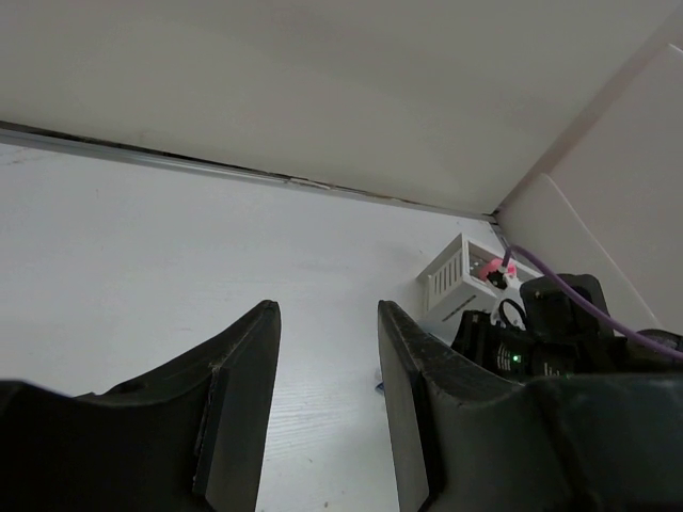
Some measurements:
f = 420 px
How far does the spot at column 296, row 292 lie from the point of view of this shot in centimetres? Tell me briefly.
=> 60.0 cm.
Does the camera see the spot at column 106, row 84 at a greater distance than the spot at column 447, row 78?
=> no
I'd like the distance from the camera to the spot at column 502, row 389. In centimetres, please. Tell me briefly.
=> Close to 7.0 cm.
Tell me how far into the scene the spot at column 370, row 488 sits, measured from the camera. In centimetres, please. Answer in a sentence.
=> I'd estimate 47.5 cm.
